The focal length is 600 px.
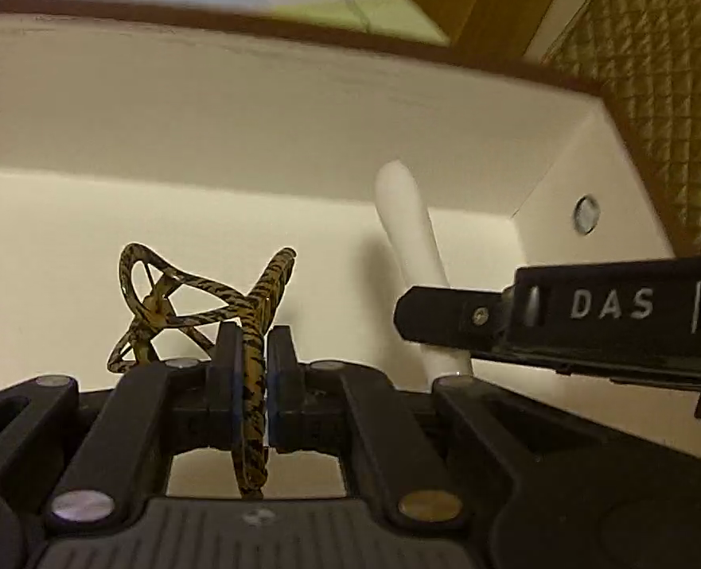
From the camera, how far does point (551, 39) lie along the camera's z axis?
0.868 m

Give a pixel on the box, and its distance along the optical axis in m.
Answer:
(193, 99), 0.254 m

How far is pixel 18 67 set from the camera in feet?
0.725

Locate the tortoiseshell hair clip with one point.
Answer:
(193, 302)

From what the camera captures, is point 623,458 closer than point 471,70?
Yes

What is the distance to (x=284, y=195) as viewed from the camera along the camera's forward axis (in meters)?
0.324

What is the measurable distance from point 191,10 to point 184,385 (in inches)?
7.06

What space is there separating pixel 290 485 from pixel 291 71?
182 mm

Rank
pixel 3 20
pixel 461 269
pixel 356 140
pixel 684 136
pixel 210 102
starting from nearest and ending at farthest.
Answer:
pixel 3 20 → pixel 210 102 → pixel 356 140 → pixel 461 269 → pixel 684 136

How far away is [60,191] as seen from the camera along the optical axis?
11.18 inches

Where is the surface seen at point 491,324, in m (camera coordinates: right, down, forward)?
(0.038, 0.012, 0.159)

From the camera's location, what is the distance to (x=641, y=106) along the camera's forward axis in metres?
0.723

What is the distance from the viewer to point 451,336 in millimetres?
174

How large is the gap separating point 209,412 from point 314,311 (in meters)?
0.198

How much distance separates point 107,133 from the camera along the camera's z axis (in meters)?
0.266

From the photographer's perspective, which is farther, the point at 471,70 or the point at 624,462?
the point at 471,70

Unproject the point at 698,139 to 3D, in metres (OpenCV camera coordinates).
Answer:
(0.468, -0.168, 0.671)

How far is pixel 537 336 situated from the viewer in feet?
0.453

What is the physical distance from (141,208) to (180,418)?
0.224 meters
